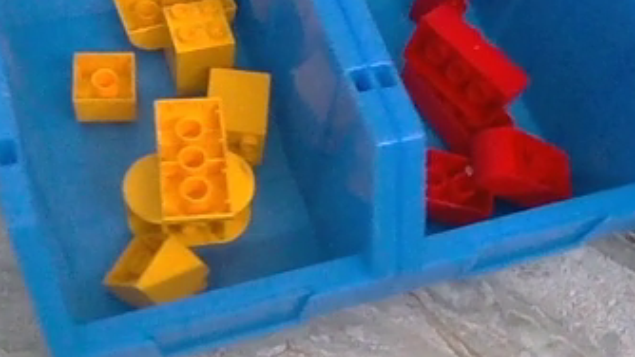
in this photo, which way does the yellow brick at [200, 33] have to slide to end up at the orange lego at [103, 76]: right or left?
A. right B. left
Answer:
B
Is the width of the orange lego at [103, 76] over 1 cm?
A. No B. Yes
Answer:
B
